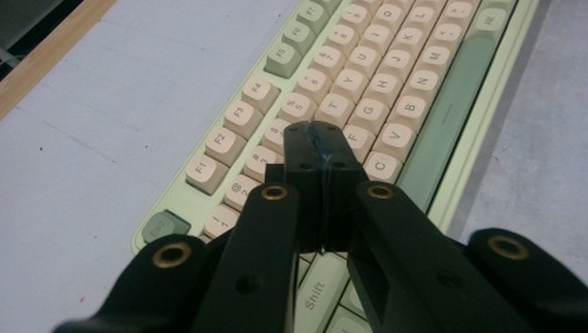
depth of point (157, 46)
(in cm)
27.9 cm
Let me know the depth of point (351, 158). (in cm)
9.1 cm
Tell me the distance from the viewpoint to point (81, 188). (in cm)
22.6 cm
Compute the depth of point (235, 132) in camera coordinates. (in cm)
17.1 cm
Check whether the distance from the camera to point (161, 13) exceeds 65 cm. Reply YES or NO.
NO
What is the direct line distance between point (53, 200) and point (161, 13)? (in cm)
20.1 cm
